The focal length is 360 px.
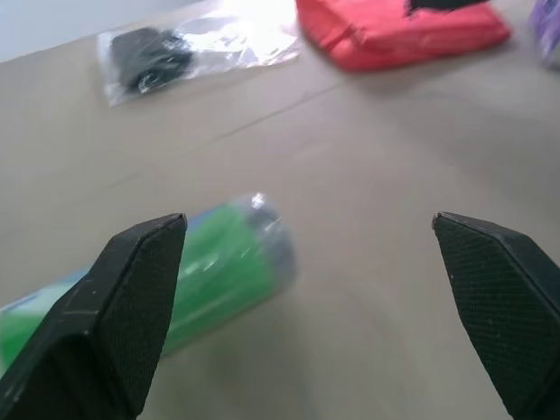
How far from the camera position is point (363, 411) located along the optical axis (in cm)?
13.0

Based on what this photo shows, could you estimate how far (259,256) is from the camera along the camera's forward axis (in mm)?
182

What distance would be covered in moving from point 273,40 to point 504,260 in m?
0.45

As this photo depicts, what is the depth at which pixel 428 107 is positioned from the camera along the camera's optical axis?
0.31 m

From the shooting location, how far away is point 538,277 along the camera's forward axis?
63 mm

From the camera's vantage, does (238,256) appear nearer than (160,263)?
No

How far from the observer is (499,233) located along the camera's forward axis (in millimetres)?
76

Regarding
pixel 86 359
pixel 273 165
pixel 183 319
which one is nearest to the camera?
pixel 86 359

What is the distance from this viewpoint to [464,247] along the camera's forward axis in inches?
3.39

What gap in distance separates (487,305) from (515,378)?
15mm

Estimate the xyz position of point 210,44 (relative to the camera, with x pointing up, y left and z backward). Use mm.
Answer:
(215, 91, -462)

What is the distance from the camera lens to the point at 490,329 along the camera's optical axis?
0.243 ft

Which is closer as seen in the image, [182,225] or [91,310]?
[91,310]

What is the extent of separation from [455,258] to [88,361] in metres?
0.08

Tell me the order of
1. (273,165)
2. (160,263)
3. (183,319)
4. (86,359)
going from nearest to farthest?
(86,359) < (160,263) < (183,319) < (273,165)

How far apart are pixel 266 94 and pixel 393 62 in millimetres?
139

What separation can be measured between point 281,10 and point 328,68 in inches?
7.47

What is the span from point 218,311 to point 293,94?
0.26 m

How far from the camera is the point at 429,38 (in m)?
0.38

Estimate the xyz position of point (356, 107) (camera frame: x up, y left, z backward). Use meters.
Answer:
(0.095, -0.071, -0.332)

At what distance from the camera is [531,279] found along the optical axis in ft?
0.21

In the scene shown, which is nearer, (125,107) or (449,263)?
(449,263)

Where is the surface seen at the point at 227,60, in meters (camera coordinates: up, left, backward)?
(0.183, 0.064, -0.434)
